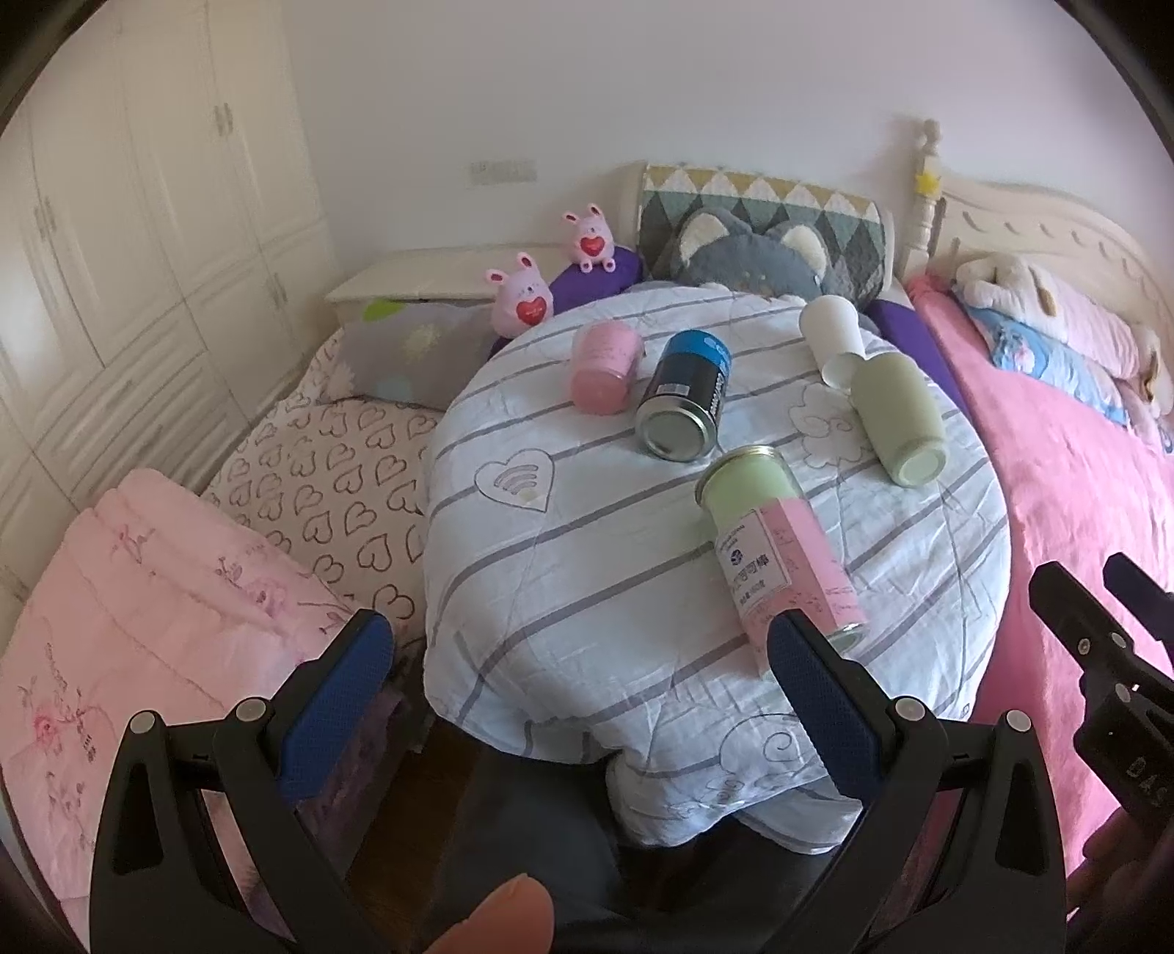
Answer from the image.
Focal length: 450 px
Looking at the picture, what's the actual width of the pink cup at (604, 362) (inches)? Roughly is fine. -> Approximately 2 inches
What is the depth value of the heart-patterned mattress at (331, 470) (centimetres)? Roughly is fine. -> Approximately 101 centimetres
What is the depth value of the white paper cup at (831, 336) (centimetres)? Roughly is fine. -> Approximately 38 centimetres
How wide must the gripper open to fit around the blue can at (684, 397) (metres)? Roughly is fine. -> Approximately 0.06 metres
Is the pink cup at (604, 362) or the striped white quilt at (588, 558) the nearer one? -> The striped white quilt
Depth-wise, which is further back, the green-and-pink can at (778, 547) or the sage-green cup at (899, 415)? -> The sage-green cup
